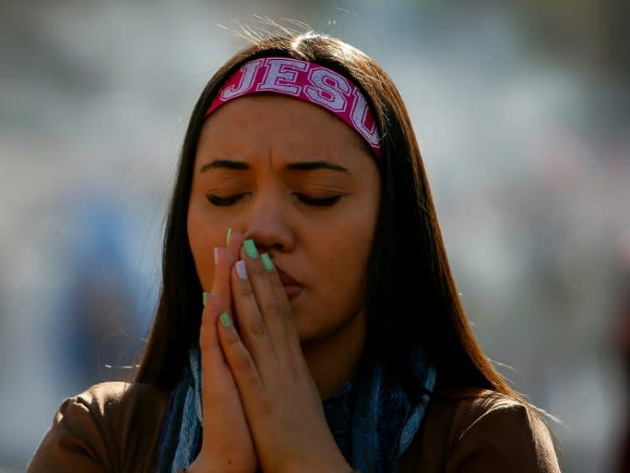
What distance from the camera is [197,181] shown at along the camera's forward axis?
5.87 metres

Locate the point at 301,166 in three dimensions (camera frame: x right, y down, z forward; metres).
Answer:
(-0.03, -0.17, 5.53)

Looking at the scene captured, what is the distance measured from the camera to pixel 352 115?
5.79 metres

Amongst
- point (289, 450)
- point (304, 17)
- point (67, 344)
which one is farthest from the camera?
point (304, 17)

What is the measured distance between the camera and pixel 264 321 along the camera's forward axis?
212 inches

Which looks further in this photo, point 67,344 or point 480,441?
point 67,344

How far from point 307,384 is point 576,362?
12992 mm

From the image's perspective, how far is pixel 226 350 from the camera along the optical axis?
5.34 meters

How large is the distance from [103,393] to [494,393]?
105 centimetres

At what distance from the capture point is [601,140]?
21462 millimetres

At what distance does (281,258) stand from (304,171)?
24cm

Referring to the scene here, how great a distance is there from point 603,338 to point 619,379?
296 centimetres

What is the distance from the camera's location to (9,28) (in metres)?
23.3

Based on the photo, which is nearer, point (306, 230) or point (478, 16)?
point (306, 230)

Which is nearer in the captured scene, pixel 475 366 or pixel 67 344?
pixel 475 366

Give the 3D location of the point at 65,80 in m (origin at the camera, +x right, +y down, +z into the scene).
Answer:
(-2.44, -1.52, 21.98)

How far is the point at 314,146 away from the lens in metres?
5.59

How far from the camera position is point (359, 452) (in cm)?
544

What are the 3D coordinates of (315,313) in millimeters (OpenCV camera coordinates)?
(0, 190, 5555)

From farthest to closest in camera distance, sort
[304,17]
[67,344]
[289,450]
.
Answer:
1. [304,17]
2. [67,344]
3. [289,450]

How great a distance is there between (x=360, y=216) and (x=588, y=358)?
13.0 metres

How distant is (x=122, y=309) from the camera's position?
15.2 m

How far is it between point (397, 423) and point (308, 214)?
567 millimetres
